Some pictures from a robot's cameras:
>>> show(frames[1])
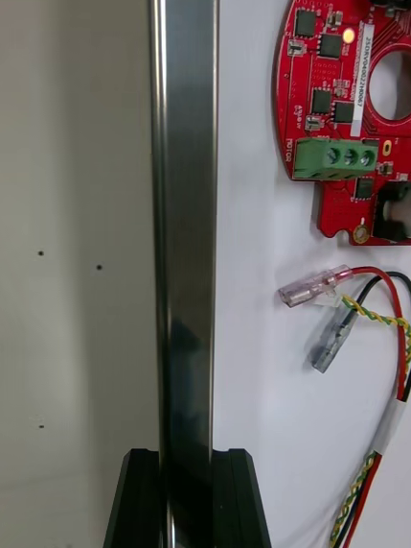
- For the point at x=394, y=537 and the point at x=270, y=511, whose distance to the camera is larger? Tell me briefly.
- It would be the point at x=394, y=537.
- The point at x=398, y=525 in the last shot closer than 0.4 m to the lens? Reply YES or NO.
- YES.
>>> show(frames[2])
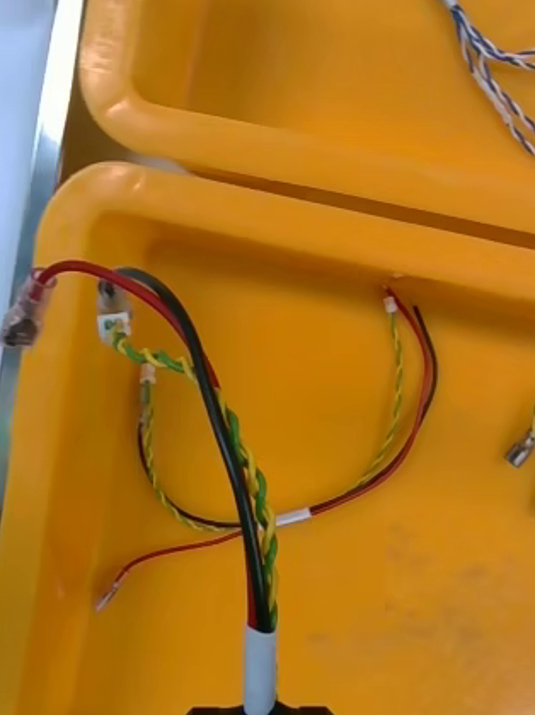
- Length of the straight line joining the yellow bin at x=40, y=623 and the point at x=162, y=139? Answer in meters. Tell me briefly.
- Roughly 0.176 m.
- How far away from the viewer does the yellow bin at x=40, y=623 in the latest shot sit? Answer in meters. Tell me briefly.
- Around 0.243 m.
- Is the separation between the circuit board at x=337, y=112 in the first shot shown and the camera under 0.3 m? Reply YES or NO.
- YES.
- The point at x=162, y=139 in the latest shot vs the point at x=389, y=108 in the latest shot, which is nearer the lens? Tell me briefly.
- The point at x=162, y=139 in the latest shot is the nearer one.
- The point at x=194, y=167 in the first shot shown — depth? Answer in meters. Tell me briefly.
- It's roughly 0.070 m from the lens.
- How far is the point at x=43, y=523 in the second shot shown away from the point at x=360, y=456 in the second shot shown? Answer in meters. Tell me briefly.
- I get 0.129 m.
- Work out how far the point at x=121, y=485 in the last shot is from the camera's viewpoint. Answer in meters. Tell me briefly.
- It's roughly 0.289 m from the lens.
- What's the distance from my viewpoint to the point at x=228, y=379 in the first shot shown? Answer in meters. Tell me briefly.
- Close to 0.175 m.
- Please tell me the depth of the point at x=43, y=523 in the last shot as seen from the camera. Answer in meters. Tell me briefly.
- That's 0.226 m.
